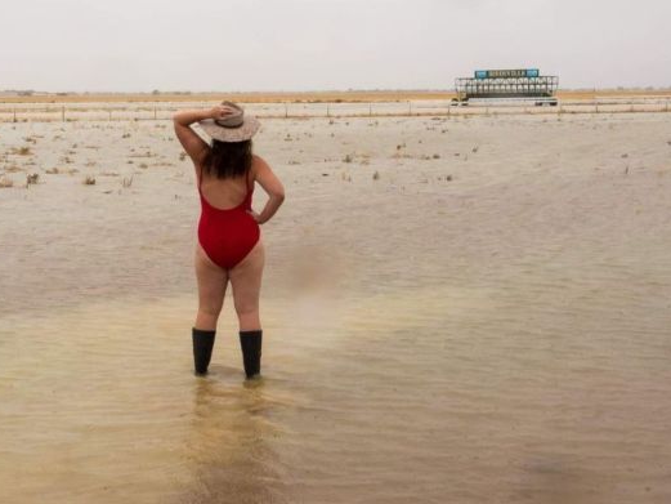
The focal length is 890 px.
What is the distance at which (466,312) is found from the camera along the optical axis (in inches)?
313

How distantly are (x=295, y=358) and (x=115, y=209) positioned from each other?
9.11 meters

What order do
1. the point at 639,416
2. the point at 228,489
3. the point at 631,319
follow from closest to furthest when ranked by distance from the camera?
the point at 228,489, the point at 639,416, the point at 631,319

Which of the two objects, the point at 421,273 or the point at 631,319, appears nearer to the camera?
the point at 631,319

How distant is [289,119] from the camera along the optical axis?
4753 centimetres

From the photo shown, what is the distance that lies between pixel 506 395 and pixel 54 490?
2.83m

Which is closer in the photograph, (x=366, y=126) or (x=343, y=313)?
(x=343, y=313)

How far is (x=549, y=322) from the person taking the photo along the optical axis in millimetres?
7487

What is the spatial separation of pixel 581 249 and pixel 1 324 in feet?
22.0

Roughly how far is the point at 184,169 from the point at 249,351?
1587 centimetres

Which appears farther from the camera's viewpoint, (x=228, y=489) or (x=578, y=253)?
(x=578, y=253)

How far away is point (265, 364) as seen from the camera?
6.47 m

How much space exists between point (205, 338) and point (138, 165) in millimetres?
16855

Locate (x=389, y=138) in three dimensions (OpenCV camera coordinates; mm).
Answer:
(1917, -4015, 31385)

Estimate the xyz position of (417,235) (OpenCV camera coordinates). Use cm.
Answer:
(114, -23, 1222)

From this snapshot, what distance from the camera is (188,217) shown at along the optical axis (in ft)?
45.9

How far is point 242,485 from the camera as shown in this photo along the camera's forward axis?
432 cm

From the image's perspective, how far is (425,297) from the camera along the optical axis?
8.60m

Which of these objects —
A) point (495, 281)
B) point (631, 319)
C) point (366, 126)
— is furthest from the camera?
point (366, 126)

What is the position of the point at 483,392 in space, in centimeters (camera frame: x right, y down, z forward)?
(96, 91, 573)

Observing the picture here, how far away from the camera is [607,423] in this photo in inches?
202

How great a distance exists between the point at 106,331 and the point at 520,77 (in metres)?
71.6

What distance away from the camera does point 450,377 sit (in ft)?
19.9
